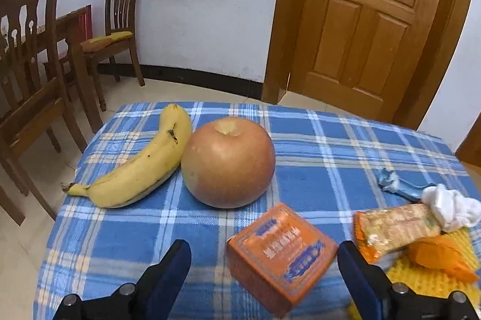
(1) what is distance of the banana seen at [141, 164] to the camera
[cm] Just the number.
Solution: 15.4
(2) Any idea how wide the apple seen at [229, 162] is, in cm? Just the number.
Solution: 6.7
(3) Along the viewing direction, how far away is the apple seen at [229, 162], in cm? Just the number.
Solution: 13.9
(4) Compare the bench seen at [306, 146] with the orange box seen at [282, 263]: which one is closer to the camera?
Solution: orange box
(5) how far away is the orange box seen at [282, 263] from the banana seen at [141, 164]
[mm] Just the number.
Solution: 127
